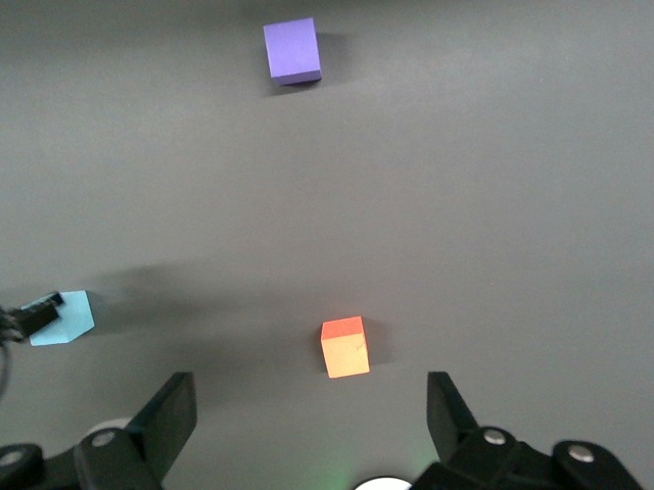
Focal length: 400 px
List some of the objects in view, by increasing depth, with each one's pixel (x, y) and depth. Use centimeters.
purple cube: [292, 50]; 48.1 cm
orange cube: [343, 344]; 56.7 cm
light blue cube: [76, 319]; 59.8 cm

